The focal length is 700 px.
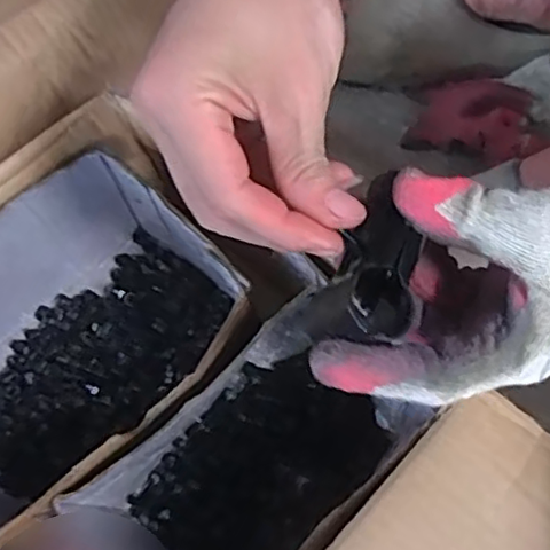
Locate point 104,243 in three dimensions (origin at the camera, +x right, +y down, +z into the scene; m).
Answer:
(-0.119, -0.021, 0.528)

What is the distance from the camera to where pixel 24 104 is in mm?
505

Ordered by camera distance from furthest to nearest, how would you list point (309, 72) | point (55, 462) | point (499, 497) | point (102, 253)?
point (102, 253), point (55, 462), point (499, 497), point (309, 72)

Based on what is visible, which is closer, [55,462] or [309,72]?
[309,72]

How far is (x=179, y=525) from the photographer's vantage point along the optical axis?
0.442 metres

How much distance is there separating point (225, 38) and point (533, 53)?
0.382m

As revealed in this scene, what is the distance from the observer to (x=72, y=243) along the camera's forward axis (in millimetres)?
509

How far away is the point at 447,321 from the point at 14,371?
320mm

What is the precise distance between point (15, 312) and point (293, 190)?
0.311 m

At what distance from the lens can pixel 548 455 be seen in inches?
12.70

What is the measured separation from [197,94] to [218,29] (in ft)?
0.082

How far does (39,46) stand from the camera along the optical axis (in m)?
0.497

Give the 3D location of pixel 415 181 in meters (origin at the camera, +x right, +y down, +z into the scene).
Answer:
(0.057, -0.037, 0.275)

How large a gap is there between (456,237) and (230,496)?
0.819ft

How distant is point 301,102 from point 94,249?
11.80 inches

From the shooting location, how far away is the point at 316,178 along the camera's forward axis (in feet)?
0.881

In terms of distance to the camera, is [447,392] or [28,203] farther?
[28,203]

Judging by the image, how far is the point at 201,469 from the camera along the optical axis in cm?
46.0

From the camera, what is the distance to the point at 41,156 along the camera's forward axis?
1.487ft

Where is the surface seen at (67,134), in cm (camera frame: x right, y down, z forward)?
(-12.4, -8.5, 45.6)

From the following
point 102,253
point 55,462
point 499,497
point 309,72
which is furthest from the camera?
point 102,253

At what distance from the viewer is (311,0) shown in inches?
10.38
